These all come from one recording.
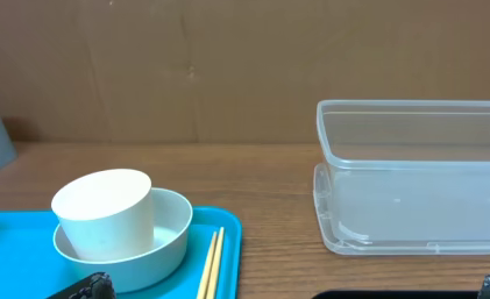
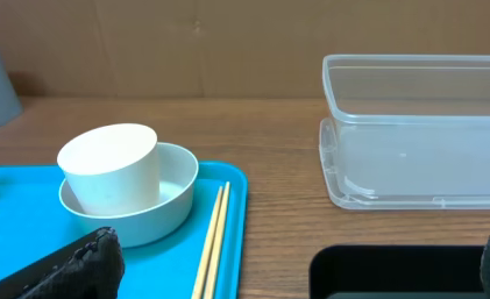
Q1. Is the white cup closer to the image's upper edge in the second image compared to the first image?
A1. Yes

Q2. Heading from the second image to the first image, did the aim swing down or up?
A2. Up

